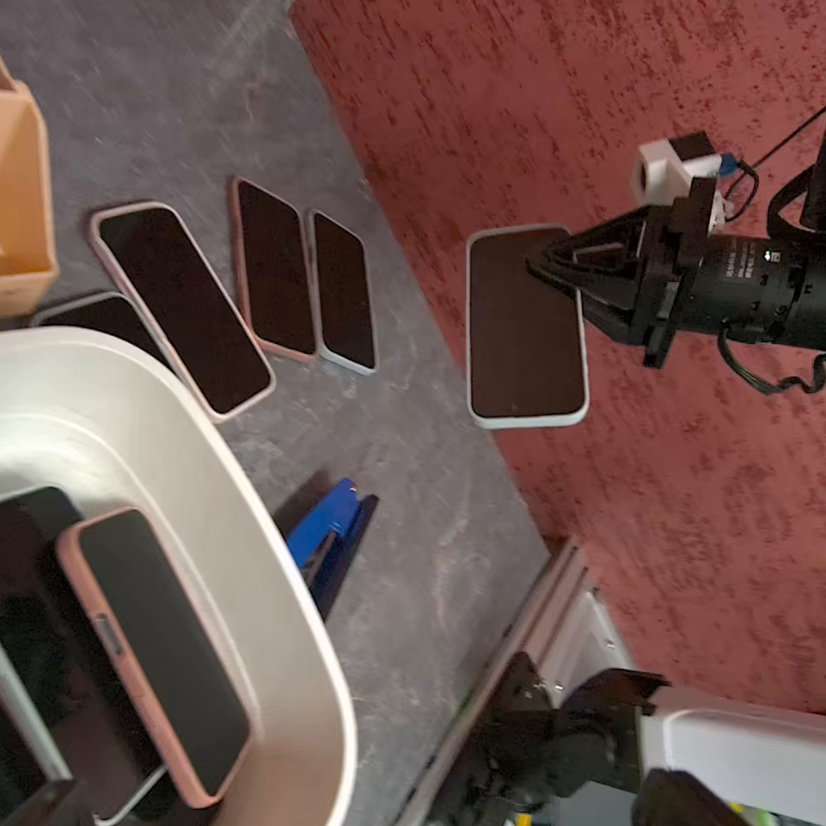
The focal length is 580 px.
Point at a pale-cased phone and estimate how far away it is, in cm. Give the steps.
Pixel: (527, 326)
Edges: (465, 329), (581, 324)
Apparent span = sqrt((581 - 465)**2 + (329 - 324)**2) = 116 px
Actual span ~ 7.5 cm
Distance = focal length * actual span / apparent span = 580 * 7.5 / 116 = 37.5 cm
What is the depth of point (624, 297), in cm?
36.4
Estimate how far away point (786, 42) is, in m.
0.485
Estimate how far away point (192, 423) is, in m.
0.314
